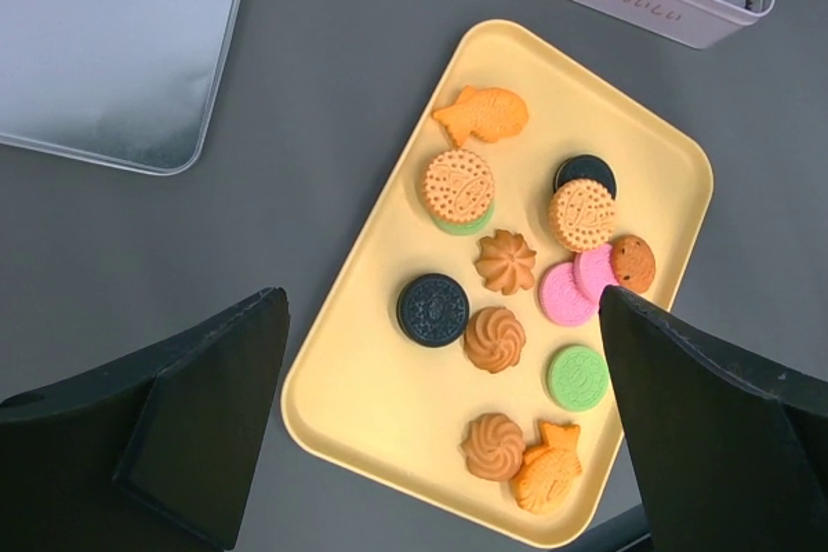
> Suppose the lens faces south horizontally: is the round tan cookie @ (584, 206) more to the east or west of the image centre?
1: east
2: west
2
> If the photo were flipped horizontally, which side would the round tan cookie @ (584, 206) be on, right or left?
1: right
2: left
2
